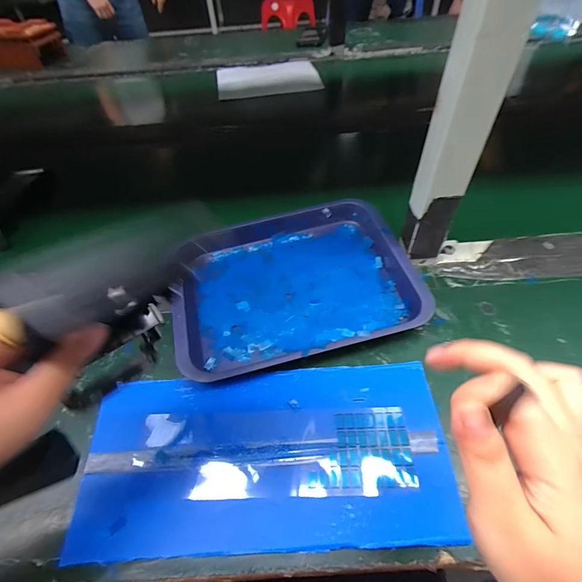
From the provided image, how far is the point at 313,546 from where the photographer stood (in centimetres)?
27.4

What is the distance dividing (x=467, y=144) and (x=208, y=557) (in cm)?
42.3

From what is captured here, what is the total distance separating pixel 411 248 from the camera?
42.8cm

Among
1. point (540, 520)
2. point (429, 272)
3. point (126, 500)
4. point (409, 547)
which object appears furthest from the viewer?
point (429, 272)

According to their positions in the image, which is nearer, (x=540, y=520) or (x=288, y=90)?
(x=540, y=520)

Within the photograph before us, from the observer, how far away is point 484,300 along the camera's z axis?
0.409 metres

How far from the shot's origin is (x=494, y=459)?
144mm

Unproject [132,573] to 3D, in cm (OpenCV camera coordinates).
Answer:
(-12.6, 22.6, 27.4)

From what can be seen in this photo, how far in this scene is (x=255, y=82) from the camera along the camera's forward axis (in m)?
0.877

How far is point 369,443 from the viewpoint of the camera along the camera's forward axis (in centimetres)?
31.4

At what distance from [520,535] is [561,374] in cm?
7.9

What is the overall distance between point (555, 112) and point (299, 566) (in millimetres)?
2516

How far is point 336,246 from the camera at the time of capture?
47.1 centimetres

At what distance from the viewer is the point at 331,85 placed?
1.139 meters

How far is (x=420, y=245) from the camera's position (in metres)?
0.418

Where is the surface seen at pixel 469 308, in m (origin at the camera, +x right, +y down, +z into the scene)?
(0.211, 0.021, 0.404)

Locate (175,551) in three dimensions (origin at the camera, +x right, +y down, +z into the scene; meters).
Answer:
(-0.094, 0.212, 0.279)

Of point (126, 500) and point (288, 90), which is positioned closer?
point (126, 500)

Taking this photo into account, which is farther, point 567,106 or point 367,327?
point 567,106

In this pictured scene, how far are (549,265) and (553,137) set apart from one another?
211.4 centimetres

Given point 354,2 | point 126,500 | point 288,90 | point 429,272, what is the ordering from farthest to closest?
1. point 354,2
2. point 288,90
3. point 429,272
4. point 126,500

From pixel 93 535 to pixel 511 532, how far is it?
1.017 feet

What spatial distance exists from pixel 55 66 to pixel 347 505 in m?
1.380
